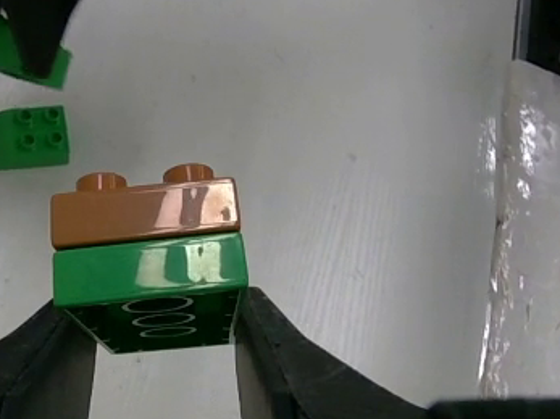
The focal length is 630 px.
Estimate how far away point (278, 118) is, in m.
0.44
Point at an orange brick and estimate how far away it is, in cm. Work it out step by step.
Location: (146, 208)
Edges: (52, 214), (235, 195)
Span in the image = sqrt((235 - 52)^2 + (214 - 195)^2) = 184 px
Actual span: about 3.1 cm
Distance = focal length * actual span / span in the image = 630 * 3.1 / 184 = 10.6 cm
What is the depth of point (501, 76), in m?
0.50
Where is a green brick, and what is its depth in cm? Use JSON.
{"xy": [152, 294], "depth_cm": 10.2}
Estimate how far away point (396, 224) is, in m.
0.43
